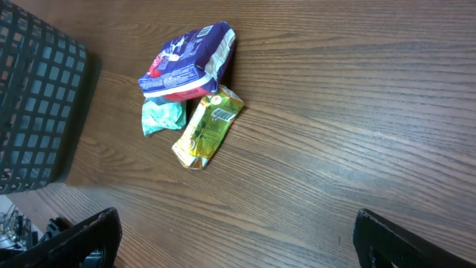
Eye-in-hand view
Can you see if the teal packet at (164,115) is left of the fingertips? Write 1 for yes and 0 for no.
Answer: 1
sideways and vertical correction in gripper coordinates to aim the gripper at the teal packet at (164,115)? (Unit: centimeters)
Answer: Left: 12.9 centimeters; down: 7.9 centimeters.
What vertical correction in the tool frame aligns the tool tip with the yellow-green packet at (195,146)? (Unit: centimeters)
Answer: Down: 9.8 centimeters.
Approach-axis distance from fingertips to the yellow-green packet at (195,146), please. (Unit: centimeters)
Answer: 25.1 centimeters.
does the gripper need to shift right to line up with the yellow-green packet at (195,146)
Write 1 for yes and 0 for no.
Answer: 0
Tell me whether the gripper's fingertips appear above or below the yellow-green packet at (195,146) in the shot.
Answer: Below.
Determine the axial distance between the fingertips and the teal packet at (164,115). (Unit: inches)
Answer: 13.0 inches.
